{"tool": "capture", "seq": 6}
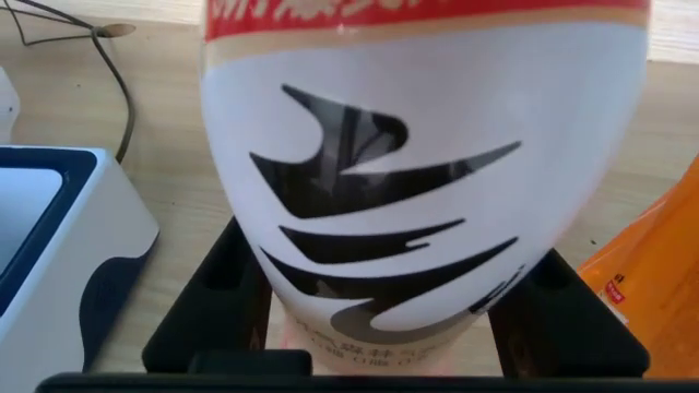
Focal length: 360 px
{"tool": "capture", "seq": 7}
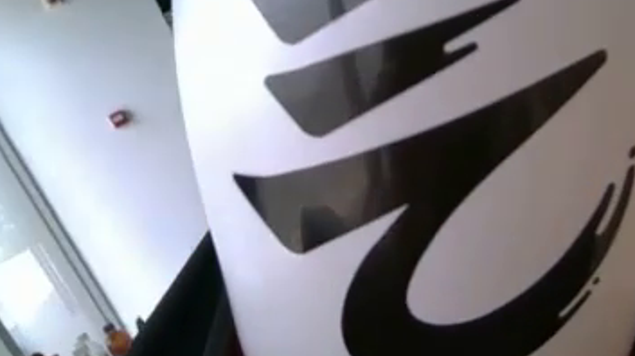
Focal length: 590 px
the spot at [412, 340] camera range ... 67 mm
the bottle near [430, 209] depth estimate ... 60 mm
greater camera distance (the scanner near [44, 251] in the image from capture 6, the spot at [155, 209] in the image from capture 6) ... The spot at [155, 209] in the image from capture 6
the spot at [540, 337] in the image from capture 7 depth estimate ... 66 mm
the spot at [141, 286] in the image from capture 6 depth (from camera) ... 203 mm
